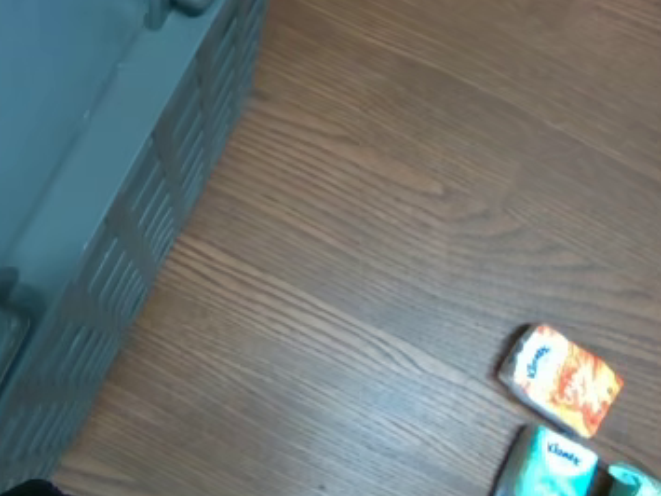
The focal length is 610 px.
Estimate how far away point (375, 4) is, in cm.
47.7
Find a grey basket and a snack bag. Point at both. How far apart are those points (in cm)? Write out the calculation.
Grey basket: pixel (0, 105), depth: about 39.3 cm
Snack bag: pixel (565, 381), depth: about 42.2 cm
Difference in the image plane: about 42.1 cm
Depth difference = 42.2 - 39.3 = 2.9 cm
Straight-line distance = sqrt(difference in the image plane^2 + depth difference^2) = sqrt(42.1^2 + 2.9^2) = 42.2 cm
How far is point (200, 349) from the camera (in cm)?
41.4
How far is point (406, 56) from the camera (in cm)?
47.4
